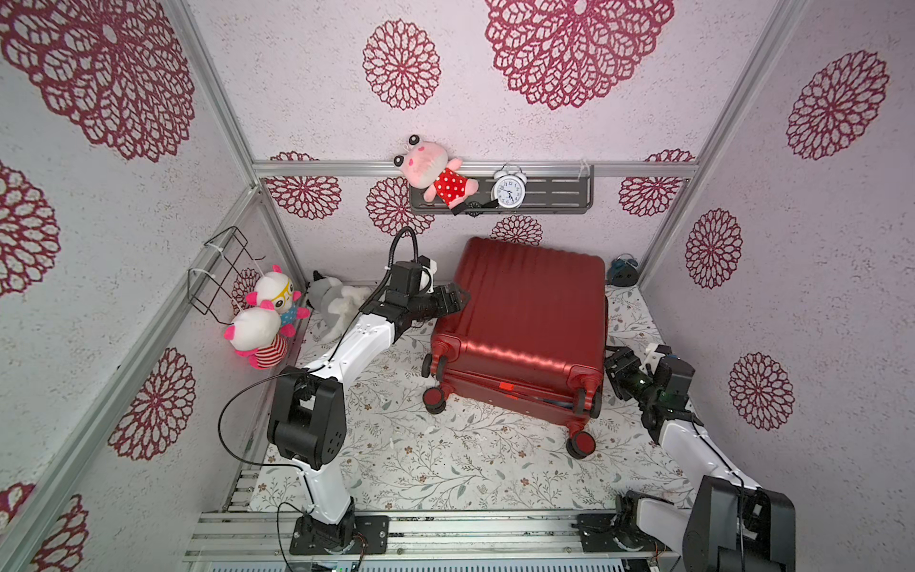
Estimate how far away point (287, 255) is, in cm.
113.8
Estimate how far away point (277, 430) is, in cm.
50.1
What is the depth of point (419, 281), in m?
0.717
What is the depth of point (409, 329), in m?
0.687
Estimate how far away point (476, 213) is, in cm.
95.6
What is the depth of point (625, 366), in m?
0.772
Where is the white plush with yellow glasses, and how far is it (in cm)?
(273, 291), 95.2 cm
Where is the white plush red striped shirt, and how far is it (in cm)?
(253, 332), 86.7 cm
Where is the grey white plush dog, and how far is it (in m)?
(327, 295), 1.076 m
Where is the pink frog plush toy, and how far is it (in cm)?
(431, 169), 84.9 cm
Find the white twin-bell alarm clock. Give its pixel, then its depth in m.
(510, 183), 0.921 m
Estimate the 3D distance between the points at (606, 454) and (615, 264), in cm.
64.8
